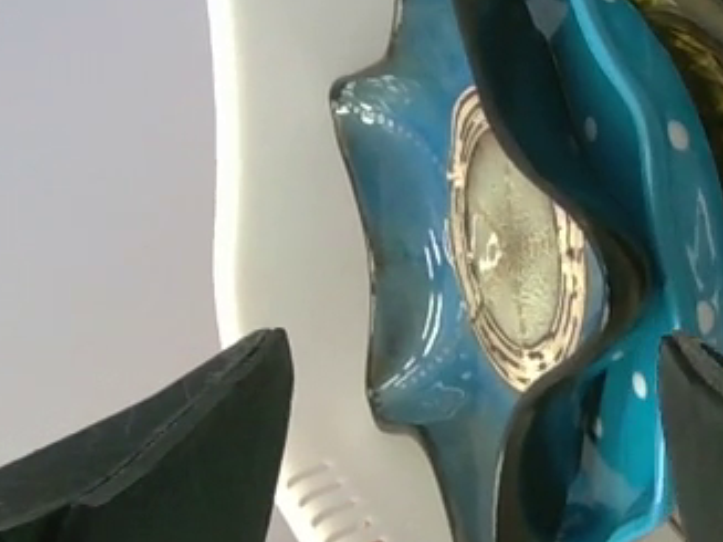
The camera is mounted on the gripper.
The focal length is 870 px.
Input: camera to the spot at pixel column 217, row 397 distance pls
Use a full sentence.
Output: Looking through the camera, the spot at pixel column 217, row 397 is about 4.5 in away.
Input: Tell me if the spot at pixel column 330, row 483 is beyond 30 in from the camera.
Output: no
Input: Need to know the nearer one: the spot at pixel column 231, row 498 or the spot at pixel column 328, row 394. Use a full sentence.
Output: The spot at pixel column 231, row 498 and the spot at pixel column 328, row 394 differ in depth, and the closer of them is the spot at pixel column 231, row 498.
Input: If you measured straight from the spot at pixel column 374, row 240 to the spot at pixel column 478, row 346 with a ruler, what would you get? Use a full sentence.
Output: The segment joining the spot at pixel column 374, row 240 and the spot at pixel column 478, row 346 has a length of 2.4 in.
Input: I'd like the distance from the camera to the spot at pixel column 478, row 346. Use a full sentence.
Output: Seen from the camera, the spot at pixel column 478, row 346 lies at a depth of 12.6 in.
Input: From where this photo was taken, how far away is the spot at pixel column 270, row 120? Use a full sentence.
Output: From the lens, the spot at pixel column 270, row 120 is about 14.2 in away.
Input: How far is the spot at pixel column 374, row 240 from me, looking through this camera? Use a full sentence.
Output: The spot at pixel column 374, row 240 lies at roughly 13.7 in from the camera.
